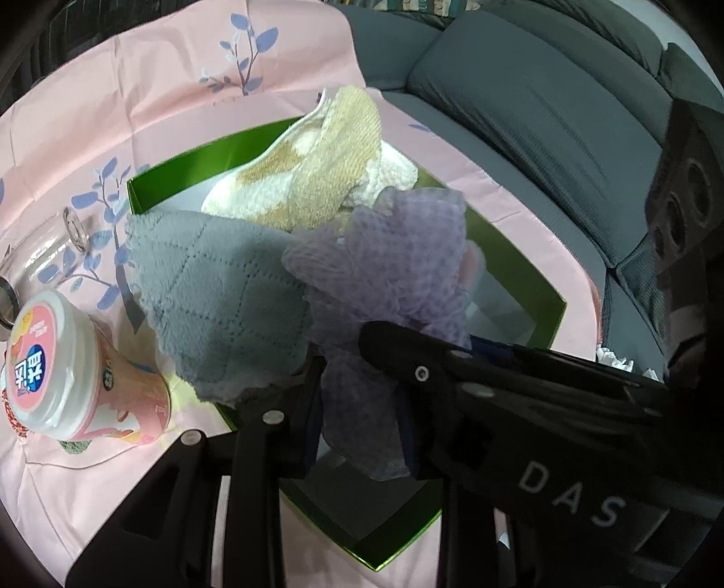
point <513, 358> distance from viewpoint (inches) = 4.0
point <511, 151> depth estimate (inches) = 18.6
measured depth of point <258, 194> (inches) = 7.5
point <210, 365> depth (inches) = 4.3
